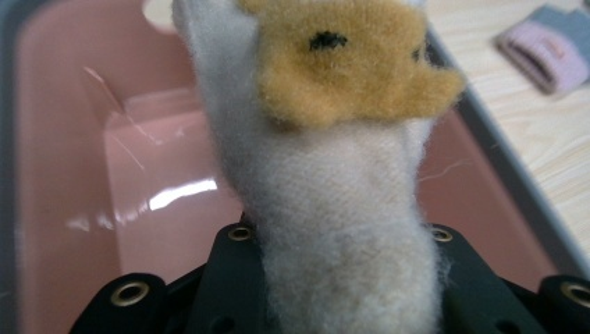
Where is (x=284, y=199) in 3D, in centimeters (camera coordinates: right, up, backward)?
(-0.2, -0.7, -6.9)

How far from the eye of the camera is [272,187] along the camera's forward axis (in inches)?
2.73

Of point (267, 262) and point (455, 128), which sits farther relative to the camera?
point (455, 128)

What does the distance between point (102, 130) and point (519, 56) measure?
0.37m

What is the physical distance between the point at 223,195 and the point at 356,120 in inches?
5.61

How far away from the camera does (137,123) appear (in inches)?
7.76

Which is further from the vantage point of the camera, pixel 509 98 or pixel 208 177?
pixel 509 98

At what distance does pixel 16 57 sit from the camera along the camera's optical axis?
12.5cm

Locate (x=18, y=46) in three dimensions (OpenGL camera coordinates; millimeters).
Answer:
(-116, 51, -126)

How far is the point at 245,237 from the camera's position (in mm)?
82

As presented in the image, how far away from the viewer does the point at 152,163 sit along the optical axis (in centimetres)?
19.2

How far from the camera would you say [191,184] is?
19.2cm

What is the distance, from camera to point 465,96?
0.15 metres

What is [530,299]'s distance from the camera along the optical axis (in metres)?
0.07

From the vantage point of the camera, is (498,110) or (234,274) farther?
(498,110)

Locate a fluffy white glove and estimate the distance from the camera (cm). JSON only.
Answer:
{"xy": [334, 209], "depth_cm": 6.6}

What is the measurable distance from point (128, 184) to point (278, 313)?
0.516 ft

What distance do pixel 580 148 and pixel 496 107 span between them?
8.3 cm
